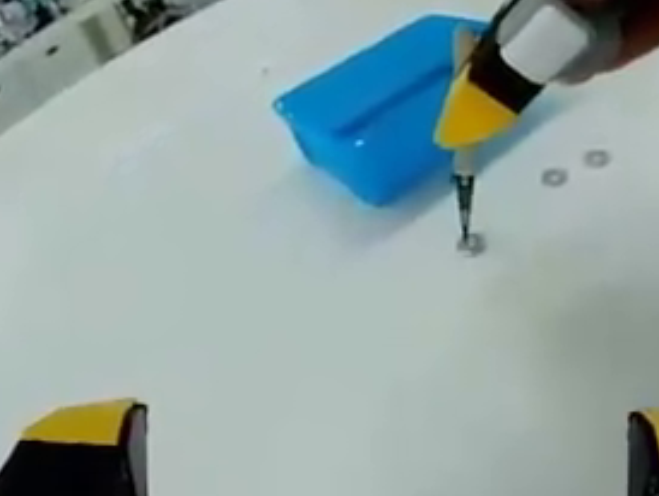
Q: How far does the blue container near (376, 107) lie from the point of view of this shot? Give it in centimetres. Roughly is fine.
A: The camera is 41 cm from the blue container near (376, 107).
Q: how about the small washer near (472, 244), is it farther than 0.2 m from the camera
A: yes
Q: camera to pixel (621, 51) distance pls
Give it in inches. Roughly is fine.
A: Roughly 6 in.
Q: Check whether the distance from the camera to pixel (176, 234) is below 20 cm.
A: no
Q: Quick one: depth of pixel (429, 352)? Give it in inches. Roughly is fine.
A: Depth: 9 in.
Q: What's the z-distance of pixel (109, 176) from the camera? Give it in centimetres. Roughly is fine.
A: The camera is 53 cm from pixel (109, 176).
